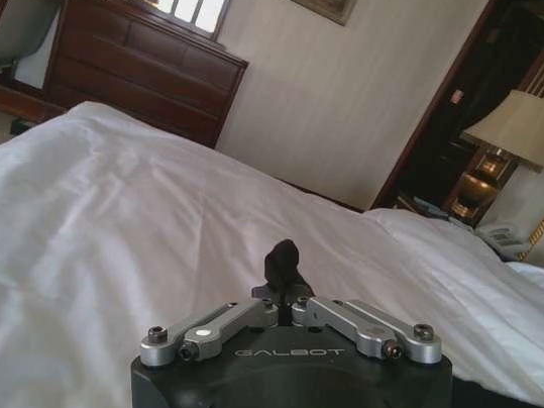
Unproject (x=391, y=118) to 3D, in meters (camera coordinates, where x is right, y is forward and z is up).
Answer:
(0.997, 3.369, 0.716)

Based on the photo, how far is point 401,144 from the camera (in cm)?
347.5

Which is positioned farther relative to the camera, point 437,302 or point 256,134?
point 256,134

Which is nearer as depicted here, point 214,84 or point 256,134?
point 214,84

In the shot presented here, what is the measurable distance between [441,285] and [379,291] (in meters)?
0.335

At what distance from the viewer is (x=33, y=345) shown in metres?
0.388

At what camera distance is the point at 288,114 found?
321.6 cm

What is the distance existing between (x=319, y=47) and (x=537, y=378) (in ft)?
8.978

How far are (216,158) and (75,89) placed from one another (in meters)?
1.755

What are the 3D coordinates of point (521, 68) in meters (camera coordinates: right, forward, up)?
(1.901, 3.085, 1.038)

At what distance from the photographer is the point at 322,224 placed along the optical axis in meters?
1.106

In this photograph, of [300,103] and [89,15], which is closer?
[89,15]

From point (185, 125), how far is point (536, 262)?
215.3 cm

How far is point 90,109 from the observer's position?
3.621 ft

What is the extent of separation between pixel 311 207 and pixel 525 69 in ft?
9.176

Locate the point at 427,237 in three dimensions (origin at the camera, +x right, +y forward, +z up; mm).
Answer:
(498, 1295, -108)

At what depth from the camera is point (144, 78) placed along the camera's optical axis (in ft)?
8.199

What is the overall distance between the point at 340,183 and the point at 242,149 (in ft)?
3.012

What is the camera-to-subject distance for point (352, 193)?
3585 mm

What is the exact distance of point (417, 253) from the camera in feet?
4.084

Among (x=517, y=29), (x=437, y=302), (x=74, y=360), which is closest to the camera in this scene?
(x=74, y=360)

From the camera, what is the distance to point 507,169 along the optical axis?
2283 mm

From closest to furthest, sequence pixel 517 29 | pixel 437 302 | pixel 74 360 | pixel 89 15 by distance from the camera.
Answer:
1. pixel 74 360
2. pixel 437 302
3. pixel 89 15
4. pixel 517 29
